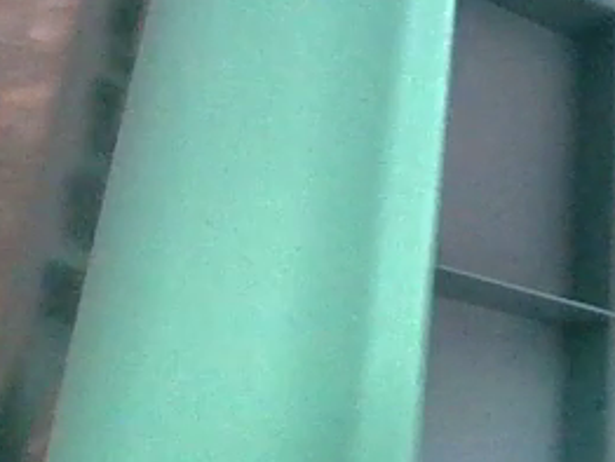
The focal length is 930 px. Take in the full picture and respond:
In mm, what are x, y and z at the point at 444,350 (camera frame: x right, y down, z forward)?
(40, 34, 264)

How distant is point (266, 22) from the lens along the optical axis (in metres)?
0.09

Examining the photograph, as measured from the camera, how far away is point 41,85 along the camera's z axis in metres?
0.34

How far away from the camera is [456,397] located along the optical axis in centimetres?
26.2

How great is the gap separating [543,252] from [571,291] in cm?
1.6

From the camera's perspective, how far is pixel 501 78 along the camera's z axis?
0.30 m

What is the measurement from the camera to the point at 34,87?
336mm

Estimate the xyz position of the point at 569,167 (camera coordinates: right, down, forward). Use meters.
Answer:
(0.088, -0.021, 0.301)

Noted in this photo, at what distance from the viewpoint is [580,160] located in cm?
30.0

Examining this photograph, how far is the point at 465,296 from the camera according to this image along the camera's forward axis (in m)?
0.27

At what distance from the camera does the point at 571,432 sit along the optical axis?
0.27m

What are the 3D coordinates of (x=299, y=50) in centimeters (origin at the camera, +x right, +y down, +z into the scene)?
(-0.1, -1.7, 8.5)

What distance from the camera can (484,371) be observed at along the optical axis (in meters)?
0.27
